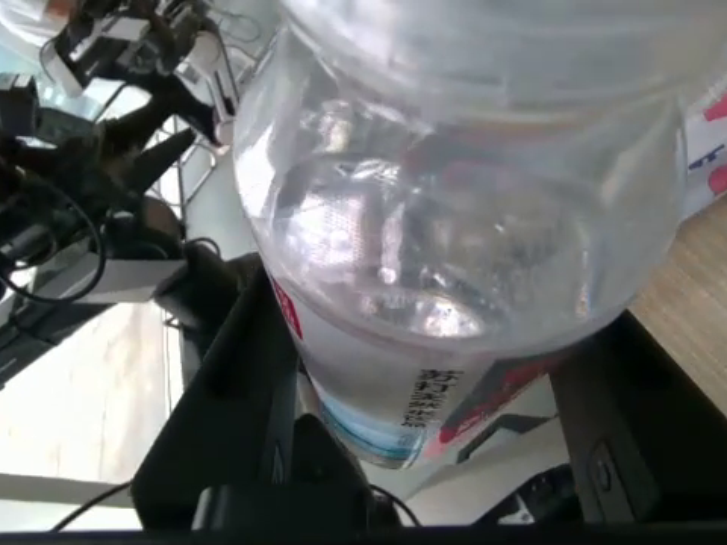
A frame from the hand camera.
Measured from the camera, the farther of the surface at column 208, row 451 and the surface at column 724, row 220 is the surface at column 724, row 220.
Measured from the camera, the farther of the surface at column 721, row 326 and the surface at column 44, row 258 is the surface at column 44, row 258.
Measured from the camera, the farther of the surface at column 34, row 335 and the surface at column 224, row 401 is the surface at column 34, row 335.
Seen from the camera, the surface at column 723, row 229 lies at a depth of 32.1 cm.
Measured in 3D, the distance from the surface at column 208, row 451 to the surface at column 224, row 401 is 1.0 cm.
Straight-line distance, the surface at column 44, row 258 to the surface at column 723, row 229: 46.7 cm.
